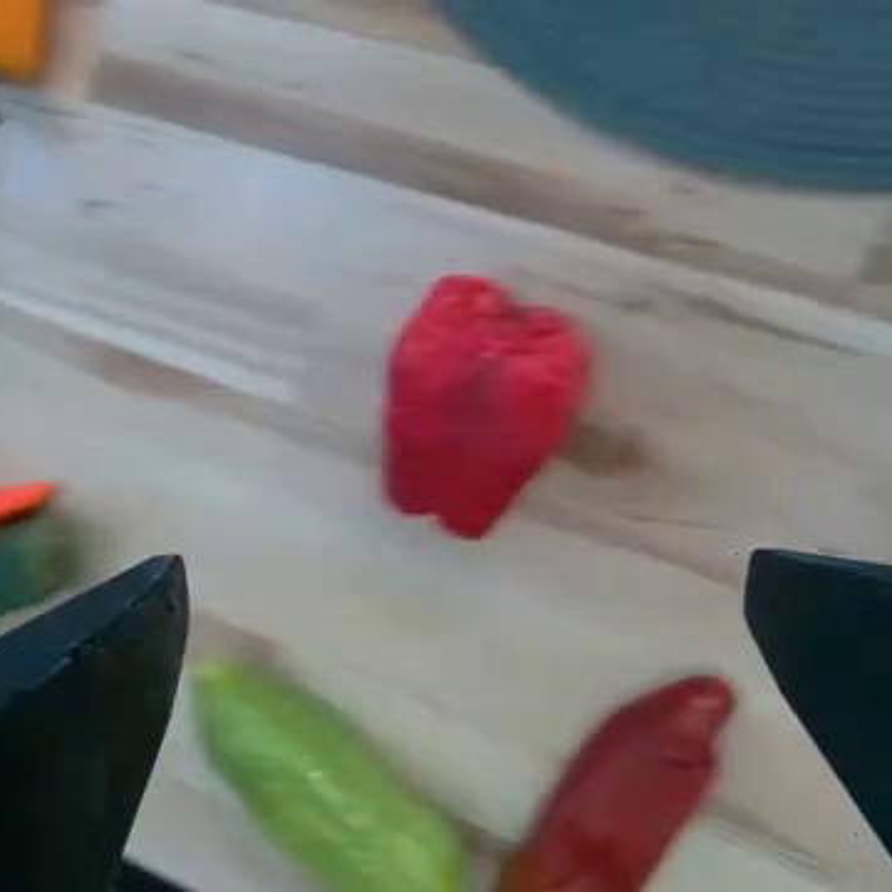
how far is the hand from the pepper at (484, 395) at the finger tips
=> Looks like 11.9cm.
